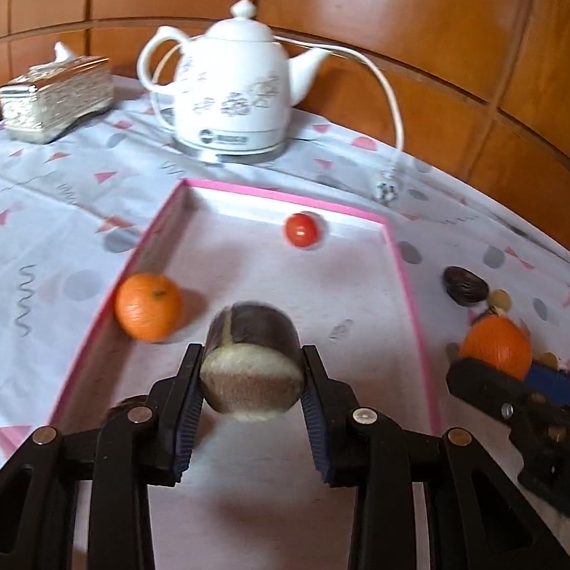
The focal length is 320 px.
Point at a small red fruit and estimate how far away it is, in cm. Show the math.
Pixel: (302, 230)
Edges: (291, 215), (312, 245)
Apparent size = √((312 - 291)² + (245 - 215)²) = 37 px
True size ≈ 3.0 cm
Depth = focal length · true size / apparent size = 320 · 3.0 / 37 = 25.9 cm
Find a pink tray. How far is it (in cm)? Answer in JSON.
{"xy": [401, 284], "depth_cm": 21.6}
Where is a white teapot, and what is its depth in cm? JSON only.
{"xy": [232, 84], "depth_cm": 30.4}
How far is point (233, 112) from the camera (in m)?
0.32
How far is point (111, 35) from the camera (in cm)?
48.2
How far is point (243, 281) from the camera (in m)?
0.23
